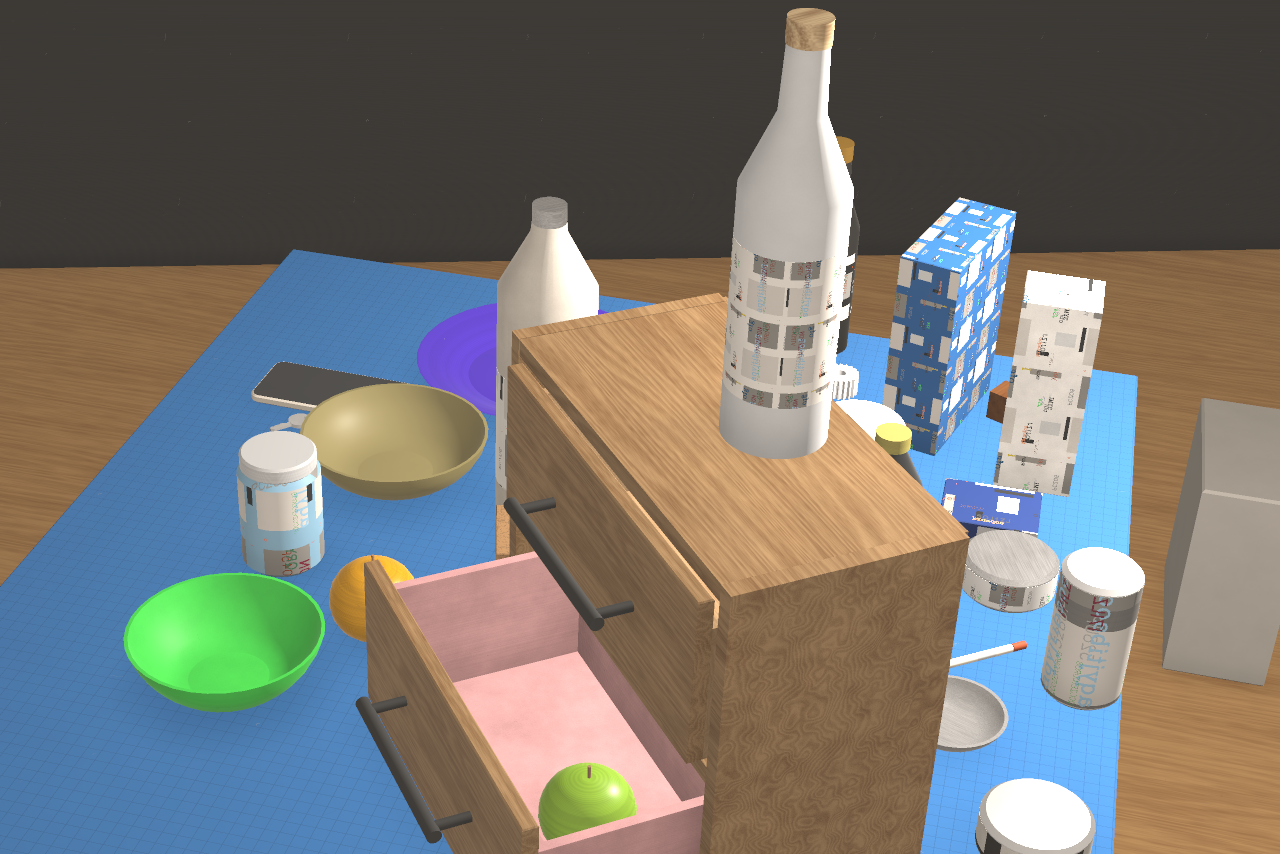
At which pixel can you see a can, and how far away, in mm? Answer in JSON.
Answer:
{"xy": [1092, 628], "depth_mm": 1606}

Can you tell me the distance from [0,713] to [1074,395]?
38.53 inches

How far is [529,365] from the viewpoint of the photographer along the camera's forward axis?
1.494 m

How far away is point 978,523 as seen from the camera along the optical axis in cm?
183.0

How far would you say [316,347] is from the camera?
6.906 feet

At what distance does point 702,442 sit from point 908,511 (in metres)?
0.154

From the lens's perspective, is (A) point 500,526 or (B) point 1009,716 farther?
(A) point 500,526

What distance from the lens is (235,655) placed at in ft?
5.443

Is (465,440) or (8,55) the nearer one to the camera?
(465,440)

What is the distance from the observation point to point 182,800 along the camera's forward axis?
151.6cm

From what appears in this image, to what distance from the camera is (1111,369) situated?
13.074 feet

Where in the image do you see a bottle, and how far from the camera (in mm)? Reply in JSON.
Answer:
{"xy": [788, 262], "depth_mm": 1299}

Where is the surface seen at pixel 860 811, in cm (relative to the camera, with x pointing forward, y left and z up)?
(139.7, -15.2, -26.6)

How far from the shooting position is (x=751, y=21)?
159.52 inches

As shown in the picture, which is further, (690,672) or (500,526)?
(500,526)

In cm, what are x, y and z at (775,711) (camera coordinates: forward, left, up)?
(130.9, -8.8, -18.4)

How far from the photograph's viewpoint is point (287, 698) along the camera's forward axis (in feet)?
5.321

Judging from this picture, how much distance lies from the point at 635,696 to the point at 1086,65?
294.8 centimetres

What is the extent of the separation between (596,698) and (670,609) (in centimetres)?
33.0
